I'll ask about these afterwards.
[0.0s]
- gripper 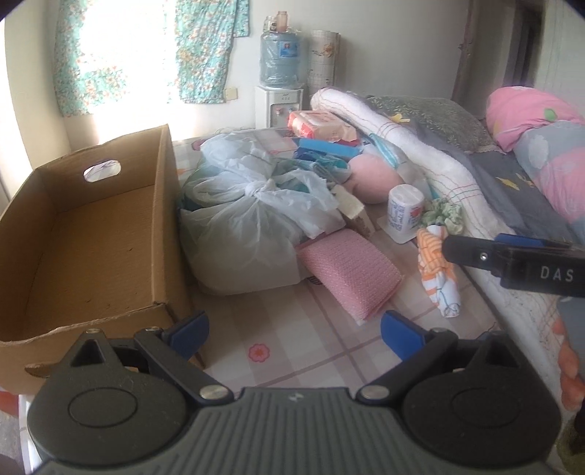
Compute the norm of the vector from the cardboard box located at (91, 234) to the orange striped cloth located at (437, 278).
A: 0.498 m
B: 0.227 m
A
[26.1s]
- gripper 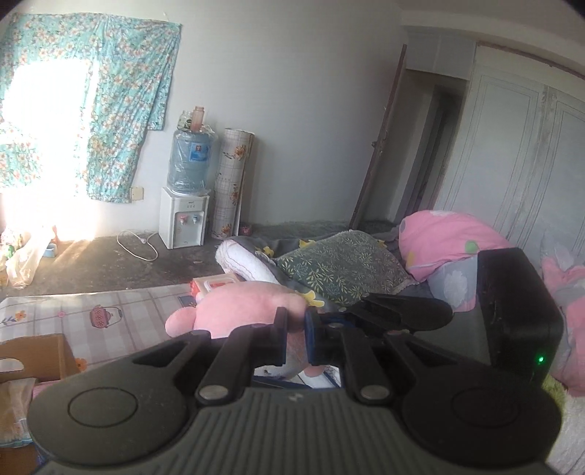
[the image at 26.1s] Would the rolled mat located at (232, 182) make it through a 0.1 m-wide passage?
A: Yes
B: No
B
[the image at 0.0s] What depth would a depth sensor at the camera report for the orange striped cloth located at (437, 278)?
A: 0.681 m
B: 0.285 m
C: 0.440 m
B
